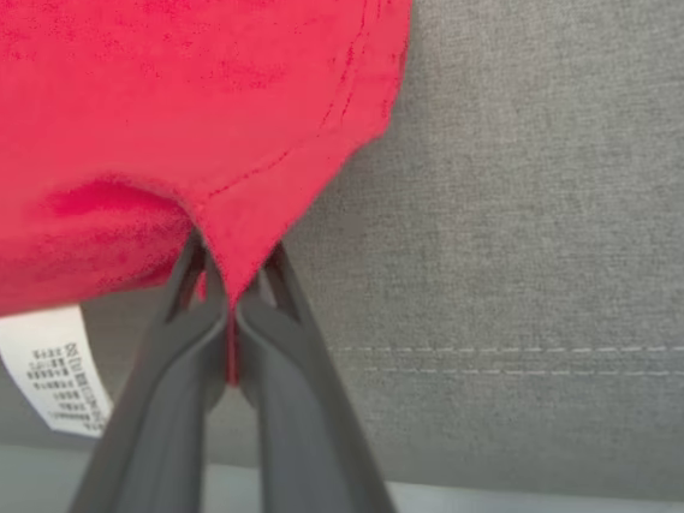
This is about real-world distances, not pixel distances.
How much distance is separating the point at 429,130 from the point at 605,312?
0.244ft

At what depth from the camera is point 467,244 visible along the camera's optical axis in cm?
20.0

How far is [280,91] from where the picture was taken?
7.69 inches

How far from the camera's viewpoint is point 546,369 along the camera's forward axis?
19.5 cm

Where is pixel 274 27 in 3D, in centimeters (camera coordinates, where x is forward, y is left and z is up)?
(21.2, 2.4, 8.4)

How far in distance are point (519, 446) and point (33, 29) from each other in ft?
0.851

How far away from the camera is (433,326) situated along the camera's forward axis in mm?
202

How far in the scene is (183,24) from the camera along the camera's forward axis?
0.225 metres

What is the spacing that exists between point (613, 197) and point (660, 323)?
37 millimetres

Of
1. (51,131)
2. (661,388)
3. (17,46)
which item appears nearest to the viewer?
(661,388)

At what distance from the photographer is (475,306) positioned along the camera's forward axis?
0.199 m

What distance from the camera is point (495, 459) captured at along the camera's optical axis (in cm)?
20.3

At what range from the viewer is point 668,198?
191mm

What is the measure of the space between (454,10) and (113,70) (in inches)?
5.25

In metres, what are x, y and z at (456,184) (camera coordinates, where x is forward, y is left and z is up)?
(0.203, -0.036, 0.024)

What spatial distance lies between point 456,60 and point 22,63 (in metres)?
0.189

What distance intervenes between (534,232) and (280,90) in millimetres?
90

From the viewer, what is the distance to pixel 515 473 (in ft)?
0.671

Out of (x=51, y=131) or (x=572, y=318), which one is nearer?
(x=572, y=318)

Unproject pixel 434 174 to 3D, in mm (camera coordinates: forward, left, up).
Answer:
(204, -30, 27)

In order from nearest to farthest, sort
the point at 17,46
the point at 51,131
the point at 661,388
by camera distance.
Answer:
the point at 661,388, the point at 51,131, the point at 17,46

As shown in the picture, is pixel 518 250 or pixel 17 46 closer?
pixel 518 250

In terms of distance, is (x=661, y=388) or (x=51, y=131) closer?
(x=661, y=388)
